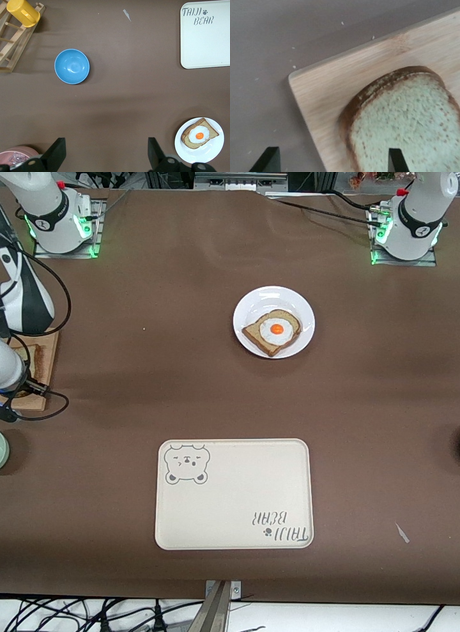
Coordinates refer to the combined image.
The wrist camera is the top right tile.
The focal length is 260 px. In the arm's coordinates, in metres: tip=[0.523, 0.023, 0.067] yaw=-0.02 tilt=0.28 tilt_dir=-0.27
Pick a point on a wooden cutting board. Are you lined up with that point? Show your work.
Wooden cutting board: pixel (331, 97)
Where the gripper would land: (319, 122)
Gap right in the image ≈ 0.011 m
Gap up in the image ≈ 0.021 m
Image right, in the arm's axes = (cos(yaw), sin(yaw)) = (cos(-0.02), sin(-0.02)) = (1.000, -0.020)
Image up, in the arm's axes = (-sin(yaw), cos(yaw)) = (0.020, 1.000)
Move = gap right · image right + gap up · image up = 0.011 · (1.000, -0.020) + 0.021 · (0.020, 1.000) = (0.011, 0.021) m
New position = tip + move = (0.523, 0.023) + (0.011, 0.021) = (0.534, 0.044) m
Length of the move = √(0.011² + 0.021²) = 0.024 m
Lined up (within 0.02 m)? 0.024 ≥ 0.02, so no
